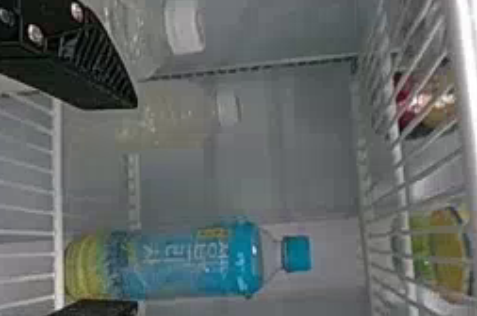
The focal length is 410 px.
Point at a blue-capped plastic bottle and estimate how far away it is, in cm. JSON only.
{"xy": [219, 260], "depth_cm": 32.1}
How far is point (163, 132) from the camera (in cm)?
35.7
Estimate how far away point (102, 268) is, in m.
0.33
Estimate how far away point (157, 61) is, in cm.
24.9
